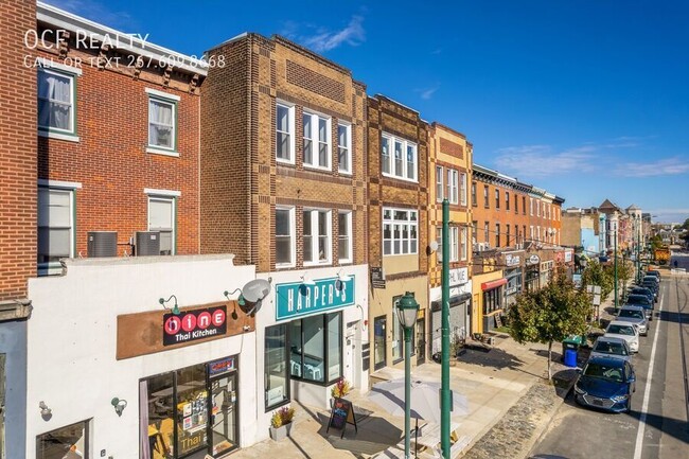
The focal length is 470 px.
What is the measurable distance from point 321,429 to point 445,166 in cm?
1650

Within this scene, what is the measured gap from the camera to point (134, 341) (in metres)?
10.9

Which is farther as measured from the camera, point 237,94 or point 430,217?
point 430,217

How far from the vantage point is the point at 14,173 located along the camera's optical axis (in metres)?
9.45

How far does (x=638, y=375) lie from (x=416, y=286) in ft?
36.3

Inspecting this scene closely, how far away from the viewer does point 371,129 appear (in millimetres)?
20109

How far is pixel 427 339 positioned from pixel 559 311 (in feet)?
20.5

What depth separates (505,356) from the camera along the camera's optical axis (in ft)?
80.0

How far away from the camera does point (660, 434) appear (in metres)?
15.1

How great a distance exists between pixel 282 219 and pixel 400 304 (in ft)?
19.8

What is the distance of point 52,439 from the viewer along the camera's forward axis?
380 inches

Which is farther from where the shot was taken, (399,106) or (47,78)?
(399,106)

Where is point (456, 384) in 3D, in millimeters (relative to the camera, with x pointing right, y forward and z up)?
(4608, 19422, -6377)

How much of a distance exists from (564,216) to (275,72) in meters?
63.1

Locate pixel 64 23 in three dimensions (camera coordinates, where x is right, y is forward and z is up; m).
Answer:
(-6.99, 11.75, 5.13)

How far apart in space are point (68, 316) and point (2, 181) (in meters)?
2.96

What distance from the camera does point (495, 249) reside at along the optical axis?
3256cm

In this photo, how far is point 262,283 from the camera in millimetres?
13578

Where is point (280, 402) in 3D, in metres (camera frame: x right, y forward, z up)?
(-2.03, 14.94, -5.48)

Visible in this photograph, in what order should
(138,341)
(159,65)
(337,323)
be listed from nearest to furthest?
(138,341) → (159,65) → (337,323)

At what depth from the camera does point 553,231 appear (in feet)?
171

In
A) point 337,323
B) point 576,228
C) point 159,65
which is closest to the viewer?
point 159,65

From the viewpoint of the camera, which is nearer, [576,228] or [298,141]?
[298,141]
